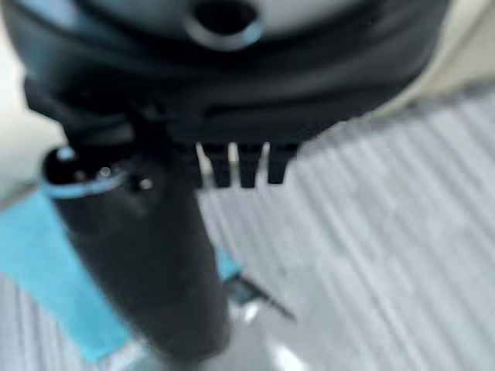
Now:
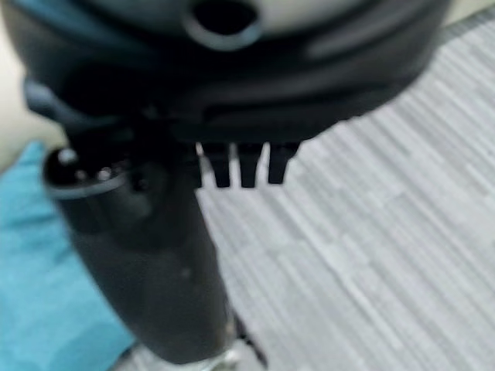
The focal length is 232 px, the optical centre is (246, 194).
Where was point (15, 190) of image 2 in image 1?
hidden
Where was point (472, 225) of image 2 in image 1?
out of view
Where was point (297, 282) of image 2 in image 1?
[333, 301]
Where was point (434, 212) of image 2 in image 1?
out of view
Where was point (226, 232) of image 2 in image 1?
[270, 233]
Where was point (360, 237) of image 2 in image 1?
[414, 273]
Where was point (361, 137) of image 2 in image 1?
[437, 164]
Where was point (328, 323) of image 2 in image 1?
[358, 352]
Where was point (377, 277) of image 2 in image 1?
[424, 319]
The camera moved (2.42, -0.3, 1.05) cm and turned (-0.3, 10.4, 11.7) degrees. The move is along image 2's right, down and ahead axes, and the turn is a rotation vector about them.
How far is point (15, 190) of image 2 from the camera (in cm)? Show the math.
Match in image 1: hidden, so can't triangulate
Estimated depth ≈ 32.4 cm
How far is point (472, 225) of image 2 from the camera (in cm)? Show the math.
Match in image 1: out of view, so can't triangulate
Estimated depth ≈ 66.4 cm
